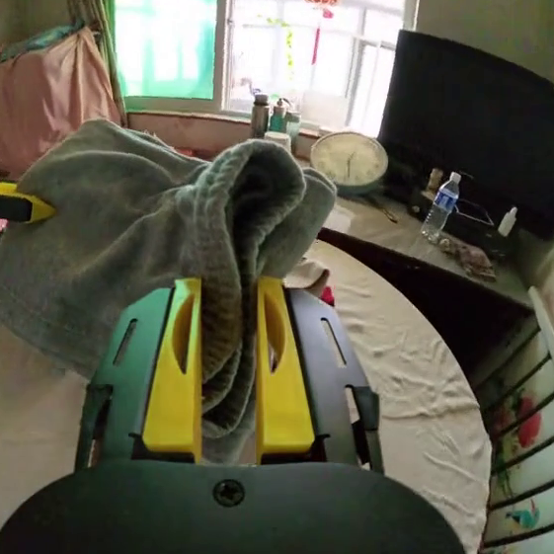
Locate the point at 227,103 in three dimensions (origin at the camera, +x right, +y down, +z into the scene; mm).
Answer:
(-292, -1176, 1638)

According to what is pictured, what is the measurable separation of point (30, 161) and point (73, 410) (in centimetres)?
188.7

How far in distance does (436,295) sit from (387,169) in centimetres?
69.9

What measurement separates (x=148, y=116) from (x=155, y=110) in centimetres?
9.2

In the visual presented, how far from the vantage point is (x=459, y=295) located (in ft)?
3.177

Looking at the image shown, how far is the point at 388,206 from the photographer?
123.2 centimetres

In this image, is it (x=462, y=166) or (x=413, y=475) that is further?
(x=462, y=166)

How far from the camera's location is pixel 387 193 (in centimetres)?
135.2

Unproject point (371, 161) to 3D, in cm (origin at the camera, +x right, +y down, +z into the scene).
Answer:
(47.1, -54.8, 124.8)

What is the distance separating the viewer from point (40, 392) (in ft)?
1.335

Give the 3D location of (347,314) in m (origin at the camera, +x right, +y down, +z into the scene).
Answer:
(0.191, 0.100, 0.740)

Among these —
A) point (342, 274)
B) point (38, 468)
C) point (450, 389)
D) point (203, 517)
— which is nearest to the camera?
point (203, 517)

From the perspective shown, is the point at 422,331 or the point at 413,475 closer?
the point at 413,475

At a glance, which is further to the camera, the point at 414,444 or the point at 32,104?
the point at 32,104

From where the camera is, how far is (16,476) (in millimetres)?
271

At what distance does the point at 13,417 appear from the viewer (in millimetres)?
347

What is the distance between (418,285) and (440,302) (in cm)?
13.3

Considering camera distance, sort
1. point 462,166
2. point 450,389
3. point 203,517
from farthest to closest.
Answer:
point 462,166 > point 450,389 > point 203,517

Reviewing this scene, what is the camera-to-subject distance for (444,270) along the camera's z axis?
36.93 inches

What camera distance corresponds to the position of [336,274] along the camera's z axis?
2.809ft

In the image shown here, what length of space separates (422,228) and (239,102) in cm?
138.1

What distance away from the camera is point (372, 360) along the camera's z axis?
645 millimetres

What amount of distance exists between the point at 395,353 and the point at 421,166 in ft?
3.369
